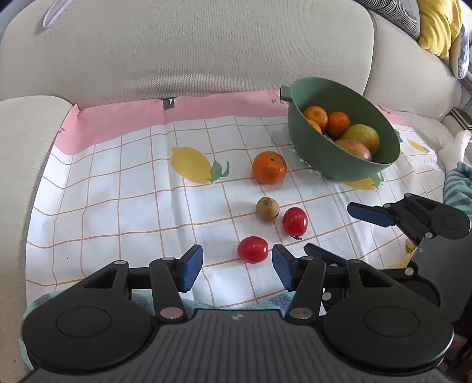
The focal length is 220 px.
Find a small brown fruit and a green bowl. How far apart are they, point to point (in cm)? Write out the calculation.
Small brown fruit: at (267, 208), depth ≈ 25.0 cm
Green bowl: at (324, 159), depth ≈ 26.8 cm
Difference in the image plane ≈ 10.1 cm
Depth difference = 26.8 − 25.0 = 1.8 cm
Distance = √(difference in the image plane² + depth difference²) = √(10.1² + 1.8²) = 10.3 cm
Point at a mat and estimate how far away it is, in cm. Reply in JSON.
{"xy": [117, 191], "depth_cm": 25.1}
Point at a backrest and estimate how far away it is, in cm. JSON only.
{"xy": [192, 44], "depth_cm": 33.5}
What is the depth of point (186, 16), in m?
0.294
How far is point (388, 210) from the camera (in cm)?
17.2
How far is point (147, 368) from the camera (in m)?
0.038
